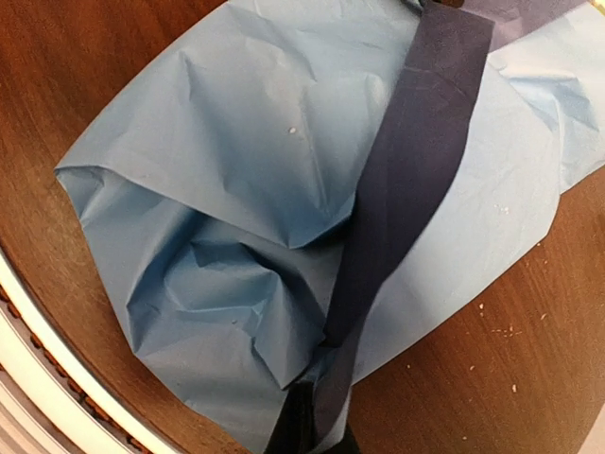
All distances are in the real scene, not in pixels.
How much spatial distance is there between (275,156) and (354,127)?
3.9cm

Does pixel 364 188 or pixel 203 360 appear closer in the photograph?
pixel 203 360

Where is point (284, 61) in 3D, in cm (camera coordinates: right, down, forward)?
(-1.0, -7.4, 13.2)

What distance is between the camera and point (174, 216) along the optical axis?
4.19 inches

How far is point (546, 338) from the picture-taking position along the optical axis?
0.228m

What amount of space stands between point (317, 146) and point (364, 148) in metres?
0.021

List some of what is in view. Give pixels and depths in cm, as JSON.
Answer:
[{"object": "paper", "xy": [256, 161], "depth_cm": 12.4}]

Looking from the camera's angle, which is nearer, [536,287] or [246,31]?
[246,31]

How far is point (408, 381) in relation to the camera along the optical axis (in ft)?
0.554

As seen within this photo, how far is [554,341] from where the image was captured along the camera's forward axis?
23.5 cm

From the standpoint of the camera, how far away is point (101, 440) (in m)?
0.109

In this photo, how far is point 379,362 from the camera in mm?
162

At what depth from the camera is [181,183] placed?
0.109 m

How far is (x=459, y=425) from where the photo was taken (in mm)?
186

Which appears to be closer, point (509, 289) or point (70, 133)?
point (70, 133)

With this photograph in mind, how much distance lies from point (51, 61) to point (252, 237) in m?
0.134

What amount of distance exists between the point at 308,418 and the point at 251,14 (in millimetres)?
165

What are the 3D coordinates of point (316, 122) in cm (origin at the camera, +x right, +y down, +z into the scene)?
(0.4, -4.4, 13.4)
